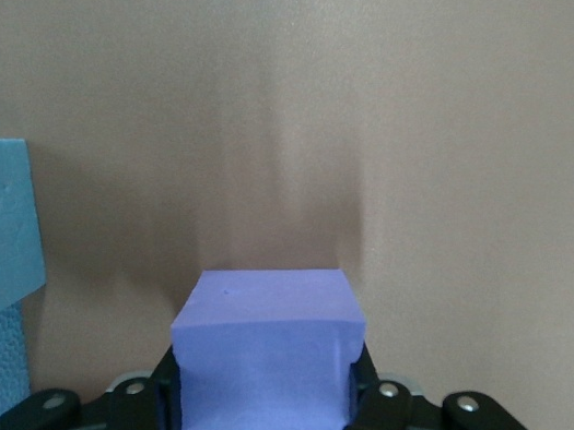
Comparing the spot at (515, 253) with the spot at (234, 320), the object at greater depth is the spot at (515, 253).
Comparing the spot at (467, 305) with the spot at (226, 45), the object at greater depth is the spot at (467, 305).
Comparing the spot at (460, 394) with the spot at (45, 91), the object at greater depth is the spot at (45, 91).
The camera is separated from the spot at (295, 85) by 17.0 centimetres.
